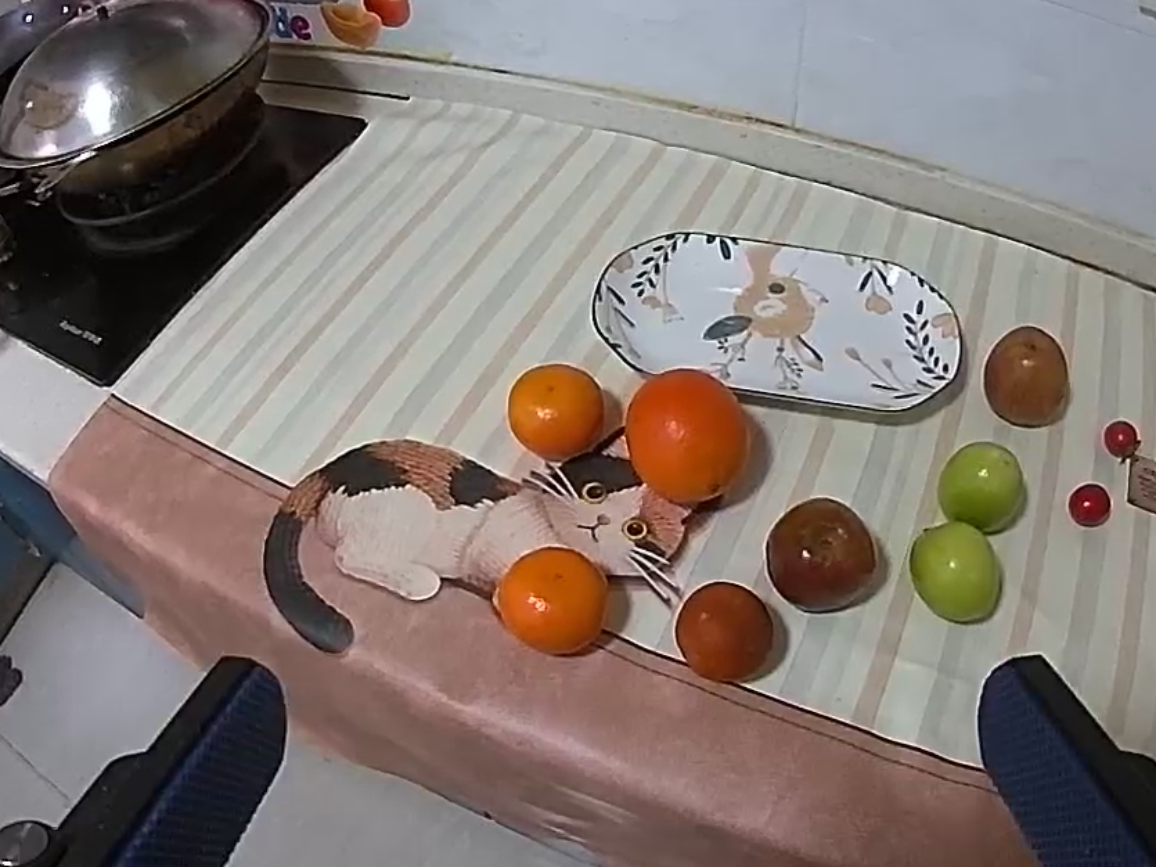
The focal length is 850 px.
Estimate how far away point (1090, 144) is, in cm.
62.3
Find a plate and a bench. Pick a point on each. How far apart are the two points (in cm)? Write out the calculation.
Plate: pixel (778, 317), depth ≈ 64.6 cm
Bench: pixel (1108, 334), depth ≈ 64.2 cm
Gap in the image plane ≈ 29.4 cm
Depth gap = 64.6 − 64.2 = 0.4 cm
Straight-line distance = √(gap in the image plane² + depth gap²) = √(29.4² + 0.4²) = 29.4 cm
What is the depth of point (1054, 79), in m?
0.597
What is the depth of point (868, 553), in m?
0.480
